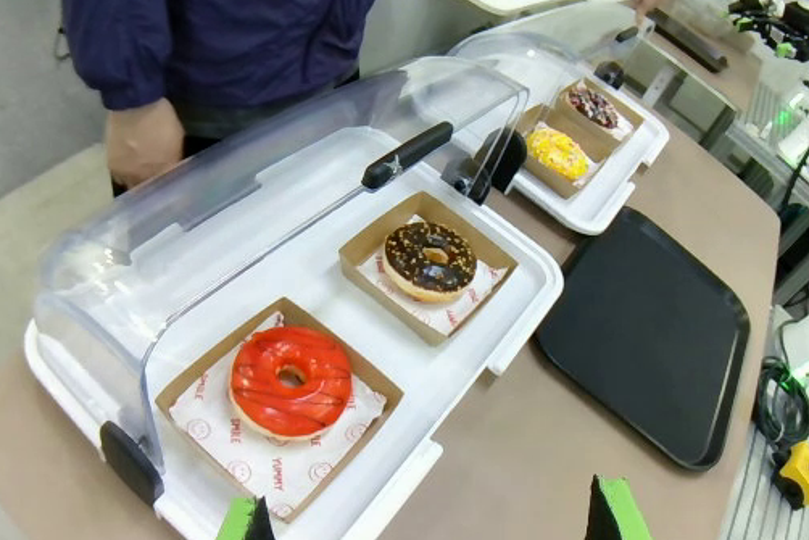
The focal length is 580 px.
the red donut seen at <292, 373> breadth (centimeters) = 9.1
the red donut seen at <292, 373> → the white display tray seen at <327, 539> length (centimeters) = 12.9
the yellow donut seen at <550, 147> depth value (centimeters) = 73.8
